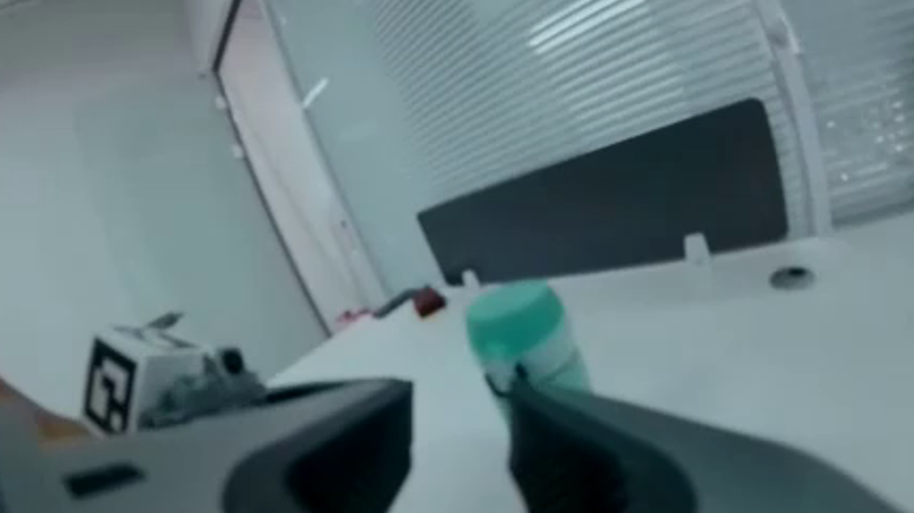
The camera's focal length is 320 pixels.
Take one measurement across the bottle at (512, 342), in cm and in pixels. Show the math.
Physical size ≈ 5.3 cm
Endpoints: (472, 351), (570, 331)
Size in the image = √((570 − 472)² + (351 − 331)²) = 100 px
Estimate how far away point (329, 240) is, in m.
2.311
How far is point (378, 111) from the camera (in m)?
0.884
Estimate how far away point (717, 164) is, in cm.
42.2
